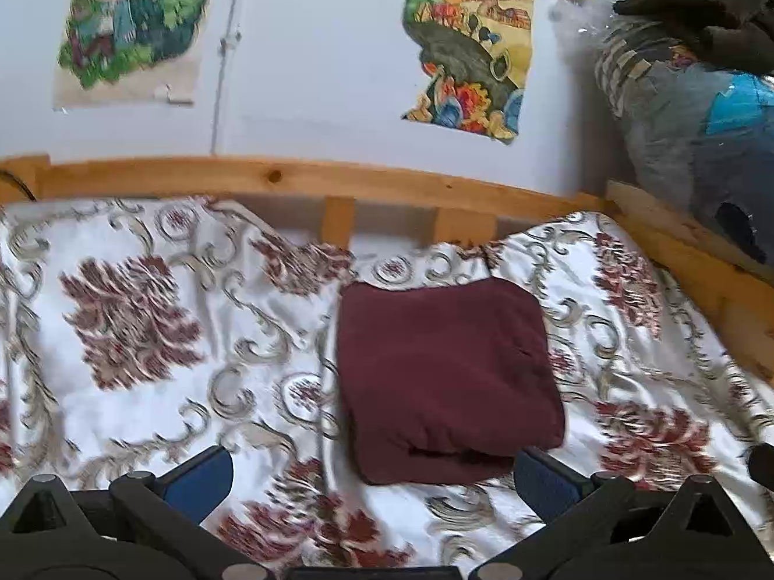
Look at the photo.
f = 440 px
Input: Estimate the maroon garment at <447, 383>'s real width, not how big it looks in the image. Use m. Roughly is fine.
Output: About 0.20 metres.
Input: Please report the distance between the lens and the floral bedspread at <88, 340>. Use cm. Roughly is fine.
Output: 34 centimetres or so.
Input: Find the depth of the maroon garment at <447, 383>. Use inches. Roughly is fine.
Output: That's 15 inches.
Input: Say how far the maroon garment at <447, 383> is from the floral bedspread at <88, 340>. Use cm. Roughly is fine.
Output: I get 33 centimetres.
